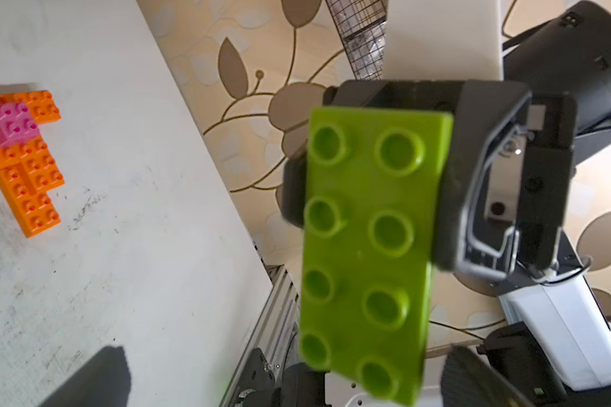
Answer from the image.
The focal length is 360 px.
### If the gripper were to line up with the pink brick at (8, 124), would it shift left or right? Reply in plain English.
With the gripper as reference, the pink brick at (8, 124) sits to the left.

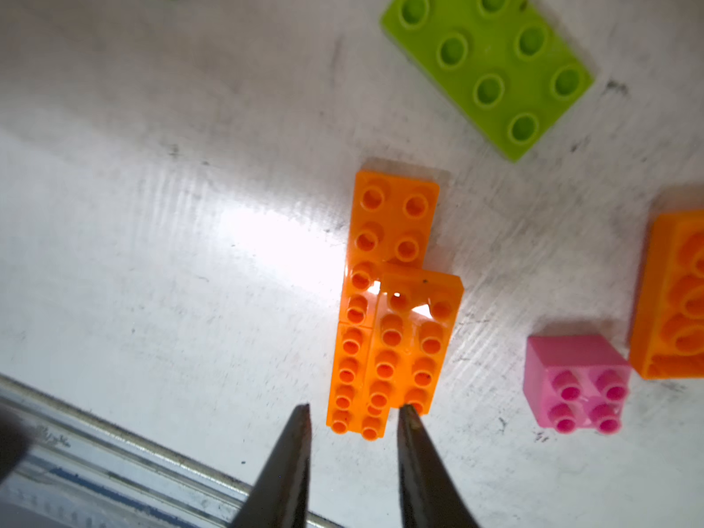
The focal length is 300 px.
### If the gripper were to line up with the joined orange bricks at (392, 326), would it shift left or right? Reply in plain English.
With the gripper as reference, the joined orange bricks at (392, 326) sits to the right.

